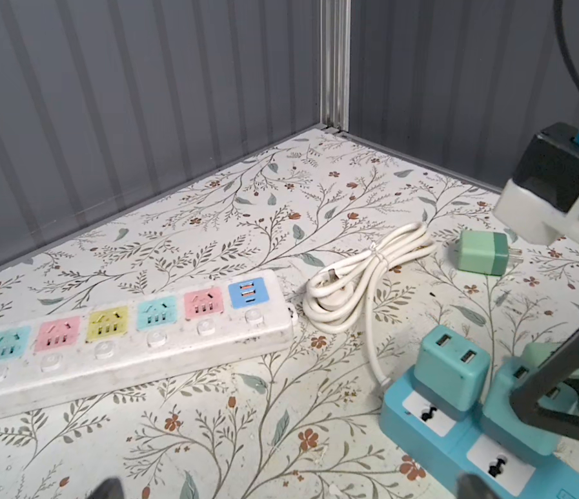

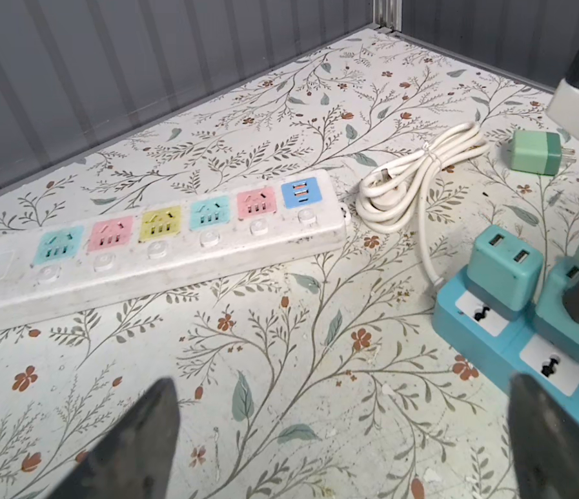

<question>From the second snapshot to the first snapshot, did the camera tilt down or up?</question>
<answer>up</answer>
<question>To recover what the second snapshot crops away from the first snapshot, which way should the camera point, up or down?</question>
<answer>up</answer>
